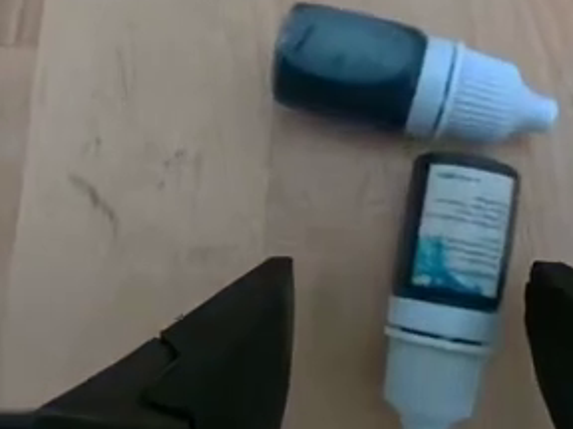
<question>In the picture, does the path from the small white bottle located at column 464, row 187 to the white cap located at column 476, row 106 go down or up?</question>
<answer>up</answer>
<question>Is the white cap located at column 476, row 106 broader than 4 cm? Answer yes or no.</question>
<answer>no</answer>
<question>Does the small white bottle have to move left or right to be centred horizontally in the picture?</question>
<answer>left</answer>
